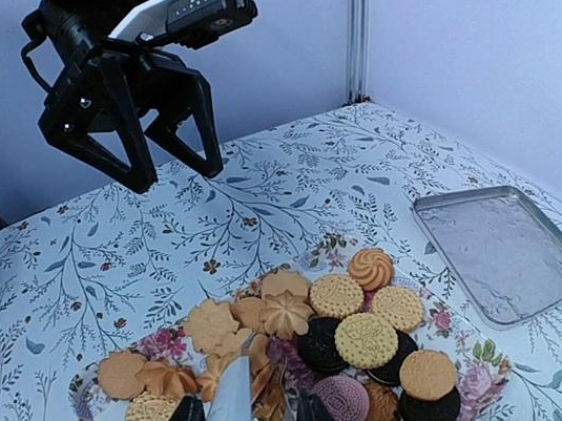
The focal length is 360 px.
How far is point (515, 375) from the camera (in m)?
0.219
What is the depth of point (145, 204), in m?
0.443
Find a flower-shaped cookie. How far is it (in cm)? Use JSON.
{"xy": [284, 313], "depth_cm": 26.4}
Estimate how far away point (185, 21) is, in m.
0.192
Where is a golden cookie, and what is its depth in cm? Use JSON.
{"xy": [337, 297], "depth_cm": 28.8}
